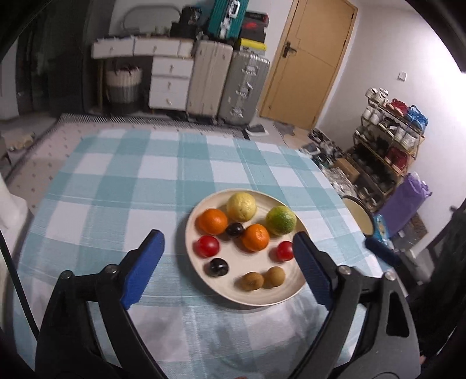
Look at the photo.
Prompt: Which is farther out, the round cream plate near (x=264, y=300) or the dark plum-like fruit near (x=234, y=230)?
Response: The dark plum-like fruit

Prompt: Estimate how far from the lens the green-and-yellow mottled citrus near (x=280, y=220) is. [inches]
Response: 11.2 inches

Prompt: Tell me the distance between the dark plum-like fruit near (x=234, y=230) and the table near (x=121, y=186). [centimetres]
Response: 22.8 centimetres

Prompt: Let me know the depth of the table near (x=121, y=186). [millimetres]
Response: 304 millimetres

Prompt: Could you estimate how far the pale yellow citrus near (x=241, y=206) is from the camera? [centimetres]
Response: 28.2 centimetres

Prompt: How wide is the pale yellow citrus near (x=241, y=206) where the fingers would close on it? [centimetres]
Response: 5.2 centimetres

